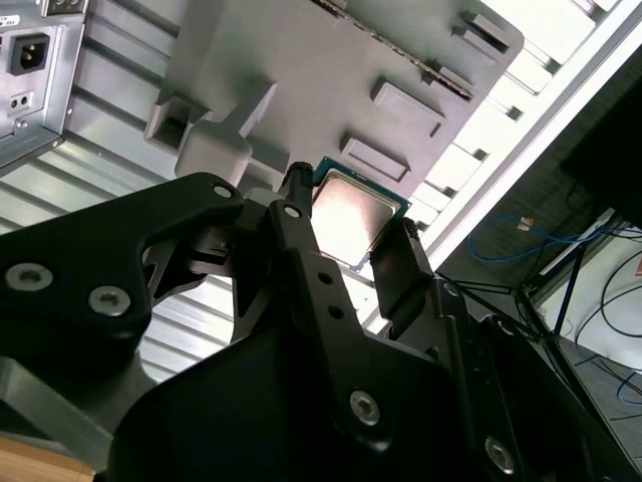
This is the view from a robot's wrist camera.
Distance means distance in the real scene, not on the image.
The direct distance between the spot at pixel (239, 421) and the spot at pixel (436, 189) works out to 0.32 meters.
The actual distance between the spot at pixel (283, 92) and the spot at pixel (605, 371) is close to 2.02 meters.
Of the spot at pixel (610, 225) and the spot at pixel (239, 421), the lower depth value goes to the spot at pixel (239, 421).
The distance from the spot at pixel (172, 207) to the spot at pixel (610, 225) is 1.24 meters.
